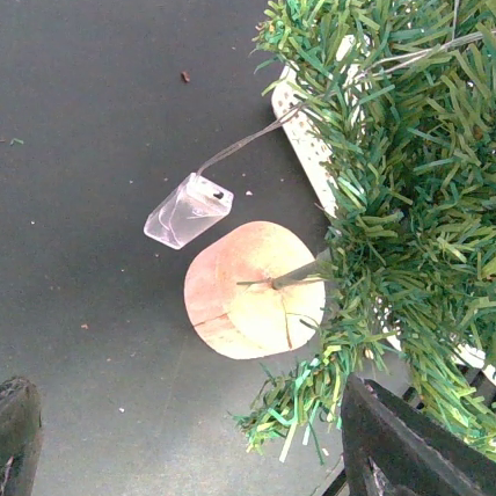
Q: Robot, how far forward along the tool axis is the foliage at pixel (436, 114) from your fingertips?
A: Estimated 11.6 cm.
Q: Estimate how far the foliage at pixel (436, 114) sits to the left or right of the gripper tips.
A: 9.6 cm to the right to line up with the foliage at pixel (436, 114).
